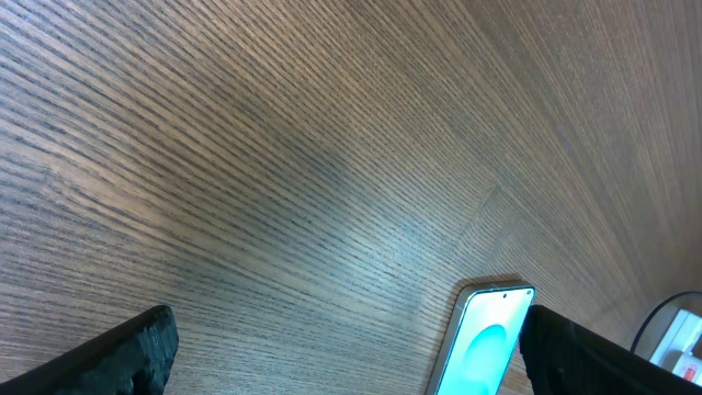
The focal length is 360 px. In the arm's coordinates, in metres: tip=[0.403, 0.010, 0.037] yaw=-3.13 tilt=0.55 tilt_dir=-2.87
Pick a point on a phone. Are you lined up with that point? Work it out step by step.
Phone: pixel (488, 316)
Going straight down, the gripper lands at: (280, 247)
Gap right in the picture ~ 0.126 m
Gap up in the picture ~ -0.075 m
Picture right, in the arm's axes = (cos(yaw), sin(yaw)) = (cos(-3.13), sin(-3.13)) = (-1.000, -0.012)
Picture up, in the arm's axes = (-sin(yaw), cos(yaw)) = (0.012, -1.000)
Move = gap right * picture right + gap up * picture up = 0.126 * (-1.000, -0.012) + (-0.075) * (0.012, -1.000) = (-0.127, 0.073) m
Target = tip + move = (0.403, 0.010) + (-0.127, 0.073) = (0.276, 0.083) m
Length of the move = sqrt((-0.127)**2 + 0.073**2) = 0.146 m
Lined up (within 0.02 m)? 0.146 >= 0.02, so no
